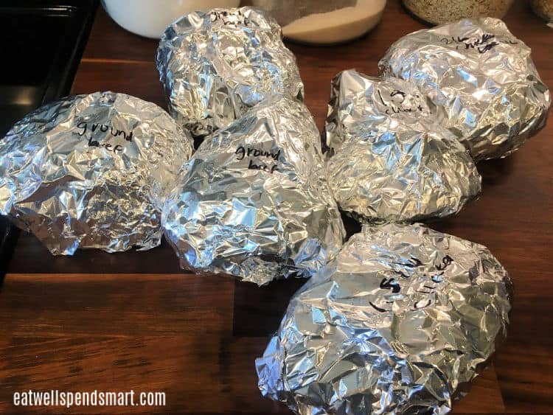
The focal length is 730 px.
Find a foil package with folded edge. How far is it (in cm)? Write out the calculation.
Position in the image: (256, 199)
Edges: (214, 271), (308, 110)
Apparent span = √((308 − 214)² + (271 − 110)²) = 186 px
Physical span ≈ 14.5 cm
Distance = focal length × physical span ÷ apparent span = 730 × 14.5 ÷ 186 = 56.9 cm
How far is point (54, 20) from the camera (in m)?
0.802
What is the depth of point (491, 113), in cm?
65.0
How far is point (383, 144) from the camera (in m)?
0.613
